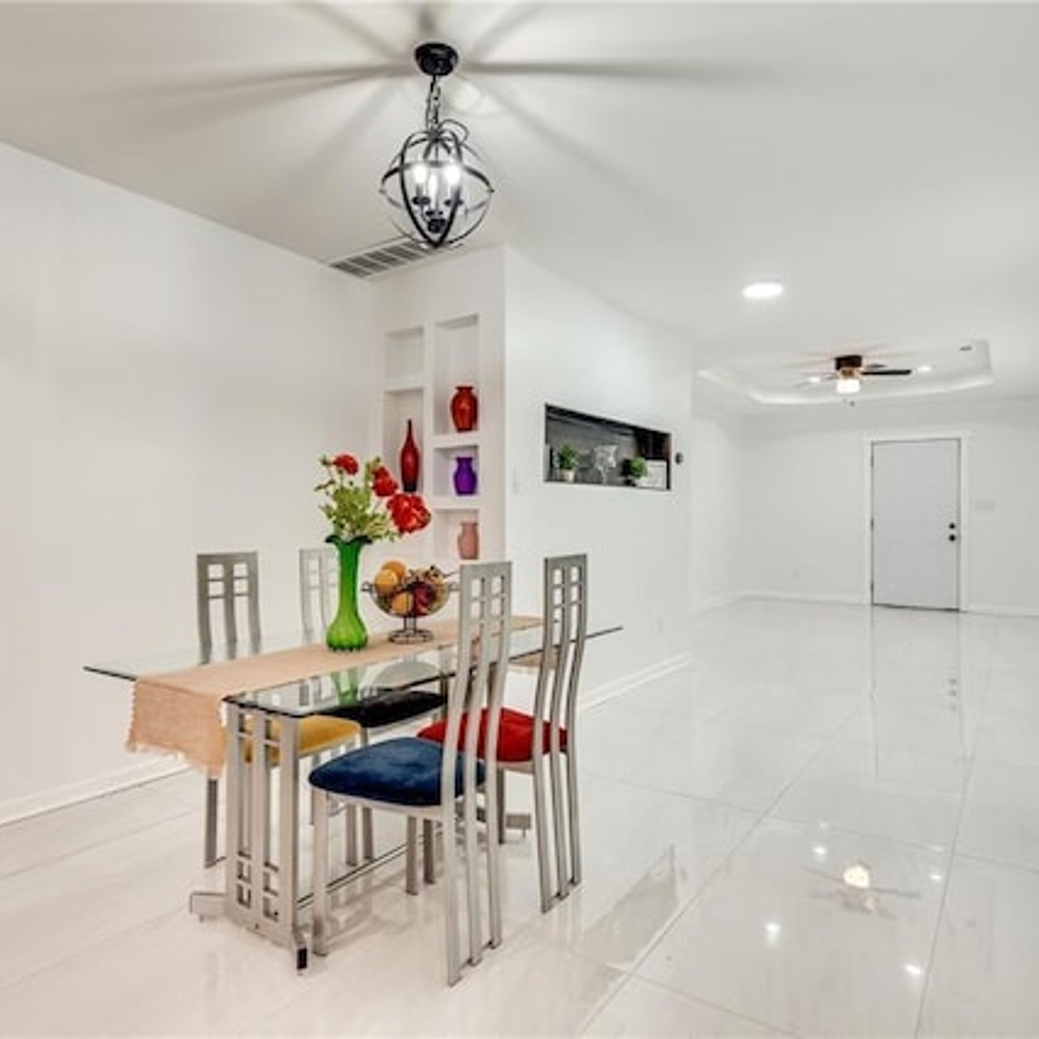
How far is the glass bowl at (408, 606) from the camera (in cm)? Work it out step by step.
Opposite edges: (364, 590), (451, 590)
Physical size: about 28.4 cm
Apparent size = 451 - 364 = 87 px
Focal length: about 760 px
Depth = focal length * physical size / apparent size = 760 * 28.4 / 87 = 248.1 cm
